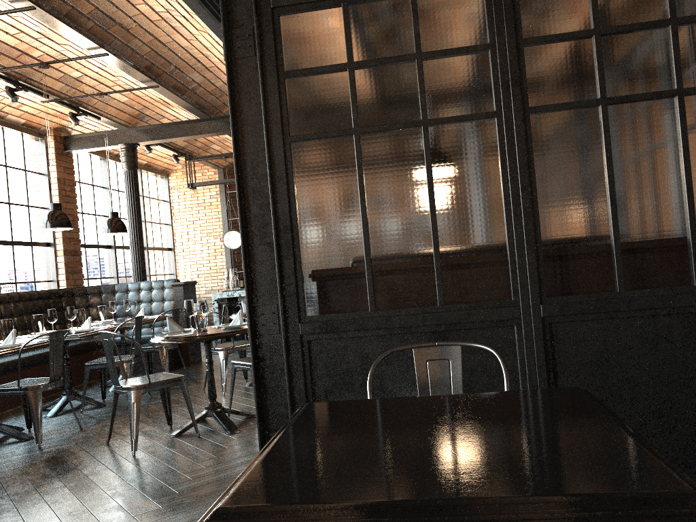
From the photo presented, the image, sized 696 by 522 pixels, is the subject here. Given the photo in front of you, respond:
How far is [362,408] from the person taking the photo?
1.67 meters

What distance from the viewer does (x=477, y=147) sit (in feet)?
8.80

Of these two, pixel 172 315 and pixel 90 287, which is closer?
pixel 172 315

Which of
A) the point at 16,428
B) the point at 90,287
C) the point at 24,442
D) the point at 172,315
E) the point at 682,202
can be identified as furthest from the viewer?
the point at 90,287

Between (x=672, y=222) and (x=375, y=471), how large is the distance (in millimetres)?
2025

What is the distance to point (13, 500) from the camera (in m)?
3.42

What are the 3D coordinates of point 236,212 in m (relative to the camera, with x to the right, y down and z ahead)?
(-2.44, -1.07, 13.23)

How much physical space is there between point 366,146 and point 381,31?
0.53 meters

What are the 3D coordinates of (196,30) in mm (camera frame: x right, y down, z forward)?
(-1511, -2295, 5994)

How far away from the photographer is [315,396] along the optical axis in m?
2.78

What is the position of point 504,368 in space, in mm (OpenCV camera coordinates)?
(514, 353, 1976)

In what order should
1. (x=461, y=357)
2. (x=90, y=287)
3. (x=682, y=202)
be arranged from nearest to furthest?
(x=461, y=357), (x=682, y=202), (x=90, y=287)

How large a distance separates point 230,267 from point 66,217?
690cm

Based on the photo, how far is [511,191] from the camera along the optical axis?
264 cm

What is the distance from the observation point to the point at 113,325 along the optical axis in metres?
6.65

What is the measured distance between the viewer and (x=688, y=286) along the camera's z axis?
2.55 meters

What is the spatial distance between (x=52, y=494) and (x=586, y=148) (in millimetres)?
3397

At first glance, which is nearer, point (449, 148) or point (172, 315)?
point (449, 148)

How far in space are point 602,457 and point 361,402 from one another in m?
0.76

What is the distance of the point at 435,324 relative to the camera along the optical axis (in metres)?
2.68

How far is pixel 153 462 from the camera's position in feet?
12.8

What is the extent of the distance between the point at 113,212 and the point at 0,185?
2.13m

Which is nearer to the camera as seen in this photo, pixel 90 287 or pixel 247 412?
pixel 247 412
